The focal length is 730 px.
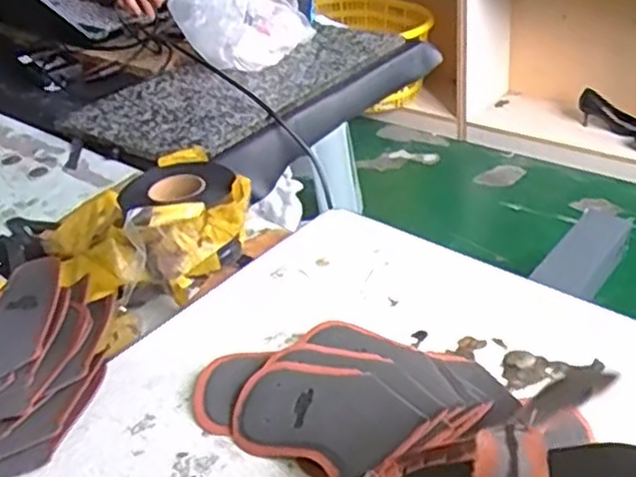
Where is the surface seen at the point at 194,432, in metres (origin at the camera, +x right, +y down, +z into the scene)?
(-0.088, 0.139, 0.535)

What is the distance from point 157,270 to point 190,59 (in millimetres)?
603

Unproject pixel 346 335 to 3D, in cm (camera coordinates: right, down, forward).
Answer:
(2.3, 7.8, 59.1)

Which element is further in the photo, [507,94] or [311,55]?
[507,94]

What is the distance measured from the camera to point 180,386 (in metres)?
0.576

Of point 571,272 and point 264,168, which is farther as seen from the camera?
point 571,272

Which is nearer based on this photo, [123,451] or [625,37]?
[123,451]

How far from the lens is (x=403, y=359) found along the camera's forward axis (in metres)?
0.549

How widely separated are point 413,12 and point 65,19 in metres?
1.586

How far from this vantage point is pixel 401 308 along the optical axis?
2.064 ft

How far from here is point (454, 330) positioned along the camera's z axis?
59.7 centimetres

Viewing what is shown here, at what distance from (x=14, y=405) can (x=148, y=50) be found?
84.3cm

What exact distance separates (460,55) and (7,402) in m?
2.120

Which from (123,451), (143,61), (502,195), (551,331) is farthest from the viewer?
(502,195)

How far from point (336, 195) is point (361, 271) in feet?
3.399

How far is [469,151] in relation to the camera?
8.113ft

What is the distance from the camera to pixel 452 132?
265.0 cm

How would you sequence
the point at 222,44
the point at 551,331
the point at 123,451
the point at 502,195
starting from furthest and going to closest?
the point at 502,195 → the point at 222,44 → the point at 551,331 → the point at 123,451

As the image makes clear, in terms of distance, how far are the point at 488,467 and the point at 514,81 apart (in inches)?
101.73

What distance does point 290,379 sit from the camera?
0.543 meters

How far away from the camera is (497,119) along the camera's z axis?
2.561 m

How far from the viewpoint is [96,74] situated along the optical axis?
1228mm

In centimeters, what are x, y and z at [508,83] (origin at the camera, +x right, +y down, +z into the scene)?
(69.5, -56.5, 263.8)
